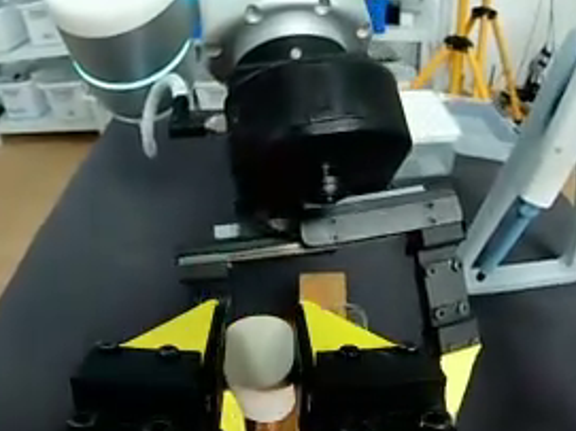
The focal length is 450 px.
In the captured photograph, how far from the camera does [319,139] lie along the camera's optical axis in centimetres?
13.8

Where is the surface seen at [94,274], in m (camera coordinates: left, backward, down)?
(0.213, -0.465, 0.072)

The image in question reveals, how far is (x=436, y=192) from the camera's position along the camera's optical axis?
0.653 feet

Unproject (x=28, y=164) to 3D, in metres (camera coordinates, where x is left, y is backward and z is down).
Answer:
(1.317, -2.003, -0.221)

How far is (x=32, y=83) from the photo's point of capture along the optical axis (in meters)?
1.967

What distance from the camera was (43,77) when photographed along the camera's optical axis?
199.2cm

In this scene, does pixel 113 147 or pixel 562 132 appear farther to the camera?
pixel 113 147

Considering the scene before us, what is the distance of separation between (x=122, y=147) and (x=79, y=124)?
1620mm

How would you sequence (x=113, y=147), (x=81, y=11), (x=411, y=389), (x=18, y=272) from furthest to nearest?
(x=113, y=147) → (x=18, y=272) → (x=81, y=11) → (x=411, y=389)

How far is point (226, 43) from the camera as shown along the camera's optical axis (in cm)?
21.7

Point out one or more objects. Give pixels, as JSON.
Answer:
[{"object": "stopper", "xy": [262, 376]}]

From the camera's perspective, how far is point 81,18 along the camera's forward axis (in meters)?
0.234

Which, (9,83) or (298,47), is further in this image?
(9,83)

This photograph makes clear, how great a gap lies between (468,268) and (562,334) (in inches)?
4.85

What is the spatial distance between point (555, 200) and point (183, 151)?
534mm

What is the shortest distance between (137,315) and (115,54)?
0.864ft

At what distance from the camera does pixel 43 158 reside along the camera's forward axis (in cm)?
204.4

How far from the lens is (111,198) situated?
570mm
